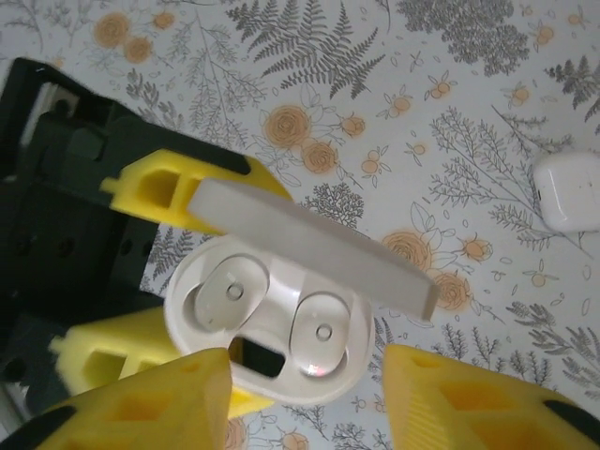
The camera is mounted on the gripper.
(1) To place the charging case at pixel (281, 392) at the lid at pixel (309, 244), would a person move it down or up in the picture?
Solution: up
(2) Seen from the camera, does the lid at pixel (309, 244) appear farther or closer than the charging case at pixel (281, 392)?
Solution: closer
